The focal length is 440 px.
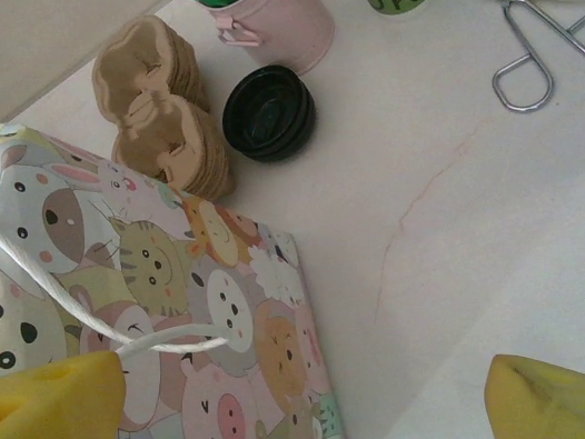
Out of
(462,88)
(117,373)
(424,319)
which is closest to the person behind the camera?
(117,373)

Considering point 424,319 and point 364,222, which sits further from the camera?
point 364,222

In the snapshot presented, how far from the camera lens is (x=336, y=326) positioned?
1.214ft

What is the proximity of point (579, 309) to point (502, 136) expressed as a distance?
141 millimetres

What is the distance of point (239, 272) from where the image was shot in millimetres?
286

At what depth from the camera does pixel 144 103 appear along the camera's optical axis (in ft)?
1.41

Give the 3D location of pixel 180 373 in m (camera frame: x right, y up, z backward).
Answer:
(-0.052, -0.072, -0.204)

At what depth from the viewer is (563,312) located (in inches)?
11.67

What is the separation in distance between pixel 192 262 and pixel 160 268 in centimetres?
2.6

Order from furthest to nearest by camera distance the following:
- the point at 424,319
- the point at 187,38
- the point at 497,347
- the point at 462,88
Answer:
the point at 187,38, the point at 462,88, the point at 424,319, the point at 497,347

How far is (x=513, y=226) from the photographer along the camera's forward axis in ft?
1.07

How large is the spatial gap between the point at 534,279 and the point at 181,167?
0.33 meters

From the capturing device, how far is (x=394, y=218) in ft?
1.21

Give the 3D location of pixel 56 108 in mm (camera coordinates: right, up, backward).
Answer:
(-356, 168, -659)

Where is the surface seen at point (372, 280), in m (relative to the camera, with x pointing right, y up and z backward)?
(0.067, -0.051, -0.365)

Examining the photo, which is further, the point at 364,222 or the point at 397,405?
the point at 364,222

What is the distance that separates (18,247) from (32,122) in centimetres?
62.6

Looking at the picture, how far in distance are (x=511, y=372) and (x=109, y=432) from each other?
8.2 centimetres

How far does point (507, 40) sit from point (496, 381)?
1.171 ft

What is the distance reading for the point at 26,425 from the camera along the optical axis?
0.06 meters

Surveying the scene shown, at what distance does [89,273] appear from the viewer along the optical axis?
18.6 centimetres

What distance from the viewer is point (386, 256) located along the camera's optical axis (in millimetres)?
365

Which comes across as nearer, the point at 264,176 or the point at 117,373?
the point at 117,373
